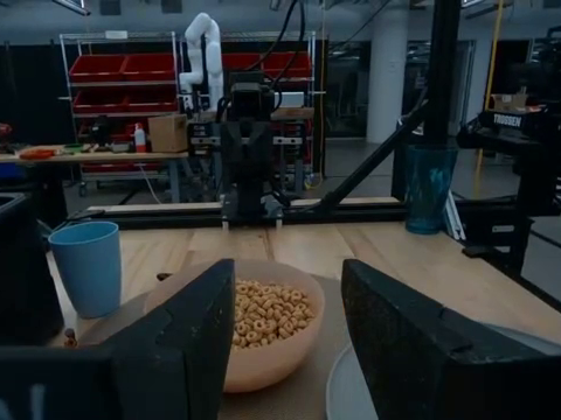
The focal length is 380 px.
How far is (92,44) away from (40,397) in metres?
5.581

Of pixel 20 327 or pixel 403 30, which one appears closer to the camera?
pixel 20 327

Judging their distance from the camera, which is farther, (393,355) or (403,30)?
(403,30)

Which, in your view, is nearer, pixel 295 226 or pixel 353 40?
pixel 295 226

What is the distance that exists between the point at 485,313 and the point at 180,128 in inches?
106.21

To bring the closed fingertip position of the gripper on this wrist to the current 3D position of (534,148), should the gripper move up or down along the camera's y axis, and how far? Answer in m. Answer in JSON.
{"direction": "up", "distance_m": 0.145}

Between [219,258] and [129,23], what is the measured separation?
17.256ft

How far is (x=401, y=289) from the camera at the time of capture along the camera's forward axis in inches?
3.34

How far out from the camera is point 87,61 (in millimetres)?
4376

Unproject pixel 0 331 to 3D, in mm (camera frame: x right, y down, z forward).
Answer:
(-256, 112, 329)

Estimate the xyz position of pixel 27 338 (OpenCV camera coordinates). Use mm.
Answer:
(-258, 131, 368)

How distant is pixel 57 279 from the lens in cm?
55.0

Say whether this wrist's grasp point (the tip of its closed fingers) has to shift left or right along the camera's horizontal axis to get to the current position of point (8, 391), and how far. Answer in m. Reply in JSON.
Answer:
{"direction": "left", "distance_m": 0.029}

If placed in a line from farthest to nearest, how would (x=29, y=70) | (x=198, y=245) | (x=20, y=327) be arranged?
(x=29, y=70)
(x=198, y=245)
(x=20, y=327)

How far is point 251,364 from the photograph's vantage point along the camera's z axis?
0.982 feet

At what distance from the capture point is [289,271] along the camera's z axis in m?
0.431

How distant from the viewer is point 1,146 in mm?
3111

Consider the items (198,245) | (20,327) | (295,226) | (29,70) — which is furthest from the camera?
(29,70)

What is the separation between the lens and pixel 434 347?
0.063m

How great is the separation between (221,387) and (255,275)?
1.195 feet

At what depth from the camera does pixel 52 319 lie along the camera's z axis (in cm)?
41.8

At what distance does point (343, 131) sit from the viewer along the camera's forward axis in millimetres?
5630

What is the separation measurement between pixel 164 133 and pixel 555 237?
127.48 inches

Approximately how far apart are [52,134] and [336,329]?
16.443ft

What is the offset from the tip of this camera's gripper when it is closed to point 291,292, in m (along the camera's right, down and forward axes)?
(0.007, 0.069, 0.303)

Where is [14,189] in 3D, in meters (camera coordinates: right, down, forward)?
(-1.959, -0.152, 2.671)

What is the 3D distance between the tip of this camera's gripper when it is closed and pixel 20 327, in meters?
0.374
